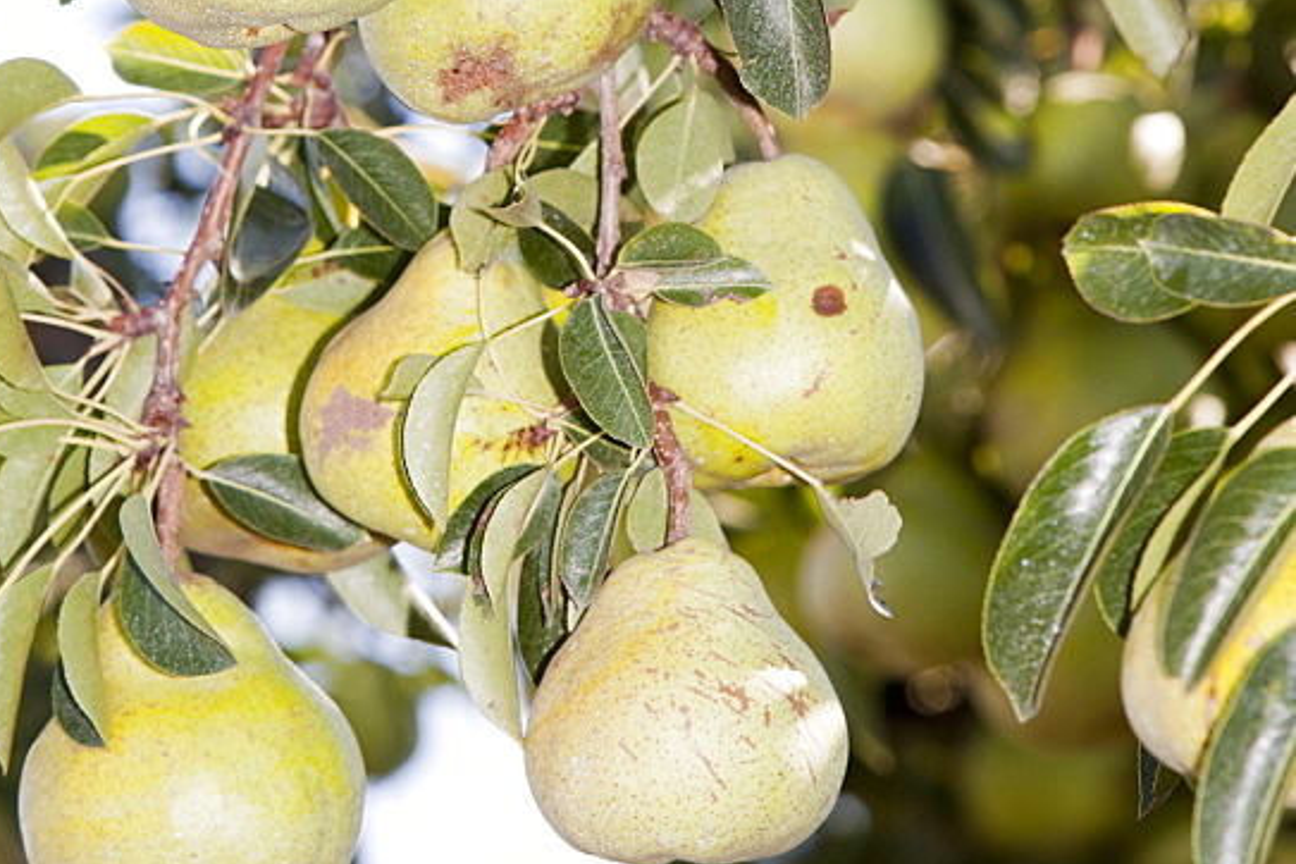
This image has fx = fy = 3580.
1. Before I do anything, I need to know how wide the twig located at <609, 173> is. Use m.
0.006
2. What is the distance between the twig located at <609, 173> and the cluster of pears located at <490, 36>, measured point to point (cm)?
5.3
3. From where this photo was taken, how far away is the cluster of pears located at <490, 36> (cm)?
84.7
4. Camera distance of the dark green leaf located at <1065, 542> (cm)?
82.3
